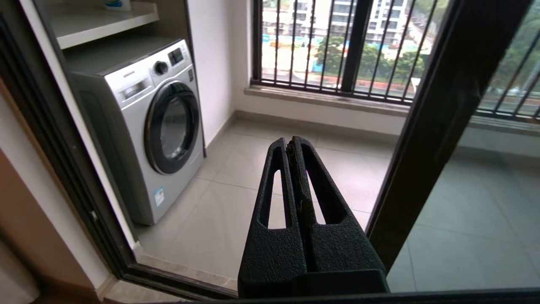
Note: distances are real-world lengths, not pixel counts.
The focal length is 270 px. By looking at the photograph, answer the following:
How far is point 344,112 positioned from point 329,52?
449 mm

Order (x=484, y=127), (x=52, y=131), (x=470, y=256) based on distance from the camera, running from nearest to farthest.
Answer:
1. (x=52, y=131)
2. (x=470, y=256)
3. (x=484, y=127)

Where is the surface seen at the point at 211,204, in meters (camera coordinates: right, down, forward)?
(-0.348, 0.300, 1.577)

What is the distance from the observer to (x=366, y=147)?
1.960 meters

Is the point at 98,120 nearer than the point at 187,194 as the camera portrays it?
Yes

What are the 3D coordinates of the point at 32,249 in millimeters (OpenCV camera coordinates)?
(-854, 341, 953)

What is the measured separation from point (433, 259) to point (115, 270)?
1482 millimetres

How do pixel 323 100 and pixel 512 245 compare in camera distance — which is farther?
pixel 323 100

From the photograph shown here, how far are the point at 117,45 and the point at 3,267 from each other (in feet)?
3.343

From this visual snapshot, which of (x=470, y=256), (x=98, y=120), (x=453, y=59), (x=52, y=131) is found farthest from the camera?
(x=470, y=256)

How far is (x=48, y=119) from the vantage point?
779 mm

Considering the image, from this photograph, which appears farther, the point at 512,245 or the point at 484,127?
the point at 484,127

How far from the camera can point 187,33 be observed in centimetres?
148.0

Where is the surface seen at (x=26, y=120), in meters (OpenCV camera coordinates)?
(-0.684, -0.094, 0.744)

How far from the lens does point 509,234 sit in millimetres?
1433

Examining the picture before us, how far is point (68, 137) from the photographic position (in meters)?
0.833

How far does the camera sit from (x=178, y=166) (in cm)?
146.0

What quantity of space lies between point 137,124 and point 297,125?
128.9cm

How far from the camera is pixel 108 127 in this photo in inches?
42.91

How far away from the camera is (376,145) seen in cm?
197.7

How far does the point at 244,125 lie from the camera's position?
218.5 centimetres

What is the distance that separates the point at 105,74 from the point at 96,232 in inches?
23.38

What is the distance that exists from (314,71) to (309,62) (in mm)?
78
